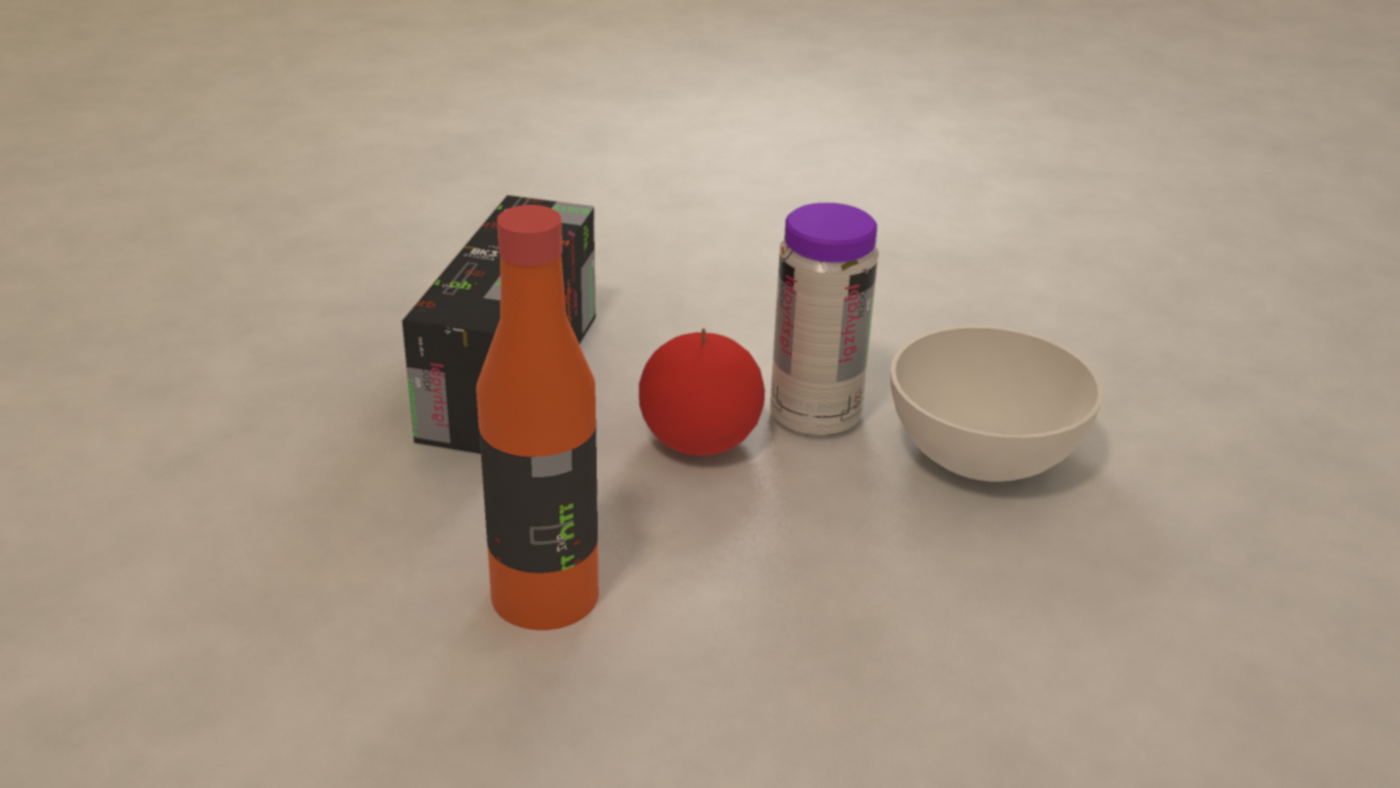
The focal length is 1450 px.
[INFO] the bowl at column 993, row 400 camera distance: 964 millimetres.
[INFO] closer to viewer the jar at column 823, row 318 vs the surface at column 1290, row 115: The jar at column 823, row 318.
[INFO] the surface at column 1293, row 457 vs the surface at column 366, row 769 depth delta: 242 millimetres.
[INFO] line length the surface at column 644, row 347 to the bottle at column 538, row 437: 327 millimetres.
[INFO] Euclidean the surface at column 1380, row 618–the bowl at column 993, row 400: 269 millimetres.
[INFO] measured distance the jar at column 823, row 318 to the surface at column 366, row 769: 380 millimetres.
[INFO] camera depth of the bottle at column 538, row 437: 716 millimetres.
